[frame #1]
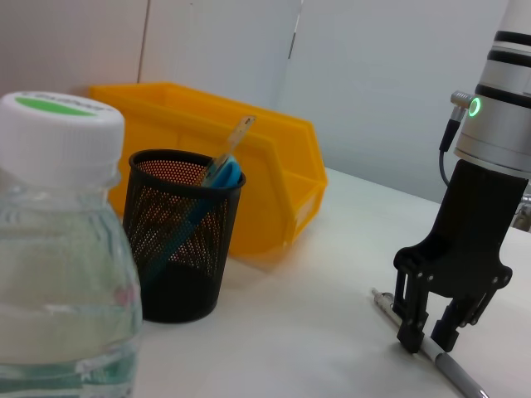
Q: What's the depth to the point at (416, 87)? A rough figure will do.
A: 34 inches
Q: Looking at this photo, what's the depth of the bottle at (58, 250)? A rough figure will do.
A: 5 inches
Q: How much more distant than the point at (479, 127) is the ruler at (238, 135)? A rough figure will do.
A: 3 inches
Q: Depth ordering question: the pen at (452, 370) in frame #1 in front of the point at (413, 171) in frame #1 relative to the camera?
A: Yes
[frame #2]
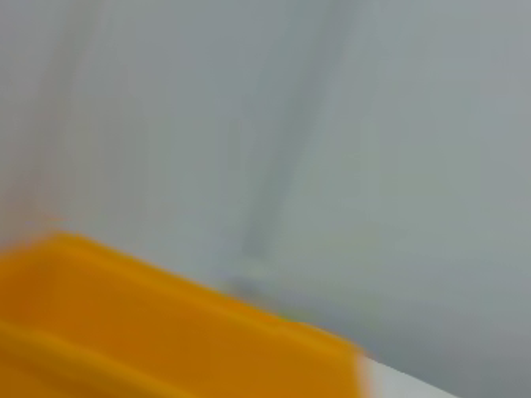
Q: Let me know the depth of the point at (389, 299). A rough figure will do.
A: 35 inches
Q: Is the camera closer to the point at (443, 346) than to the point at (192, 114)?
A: No
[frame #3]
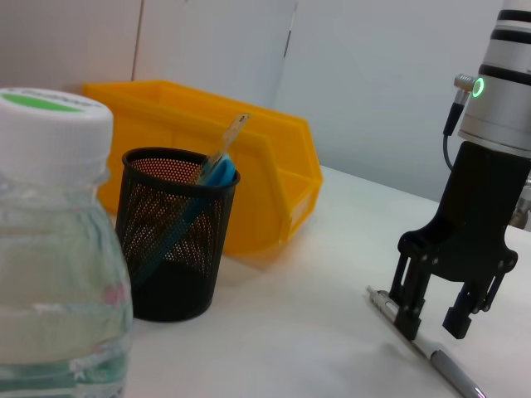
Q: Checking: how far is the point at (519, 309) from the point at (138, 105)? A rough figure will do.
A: 16 inches
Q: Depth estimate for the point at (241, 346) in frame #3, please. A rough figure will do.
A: 14 inches
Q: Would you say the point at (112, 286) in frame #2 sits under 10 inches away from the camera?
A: No
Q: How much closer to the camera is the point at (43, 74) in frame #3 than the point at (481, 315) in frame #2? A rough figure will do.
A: 17 inches
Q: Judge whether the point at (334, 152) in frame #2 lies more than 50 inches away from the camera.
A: No
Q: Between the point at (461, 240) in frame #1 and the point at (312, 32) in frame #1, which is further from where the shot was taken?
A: The point at (312, 32) in frame #1
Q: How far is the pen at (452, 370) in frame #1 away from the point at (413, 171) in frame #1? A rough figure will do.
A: 23 inches
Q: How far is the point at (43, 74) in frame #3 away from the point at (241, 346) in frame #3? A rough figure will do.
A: 12 inches
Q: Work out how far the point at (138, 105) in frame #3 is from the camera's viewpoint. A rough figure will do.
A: 18 inches
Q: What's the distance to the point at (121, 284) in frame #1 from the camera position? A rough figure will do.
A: 6 inches
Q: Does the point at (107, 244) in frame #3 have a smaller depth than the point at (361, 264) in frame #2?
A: Yes
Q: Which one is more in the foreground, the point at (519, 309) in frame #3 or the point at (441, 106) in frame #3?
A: The point at (519, 309) in frame #3
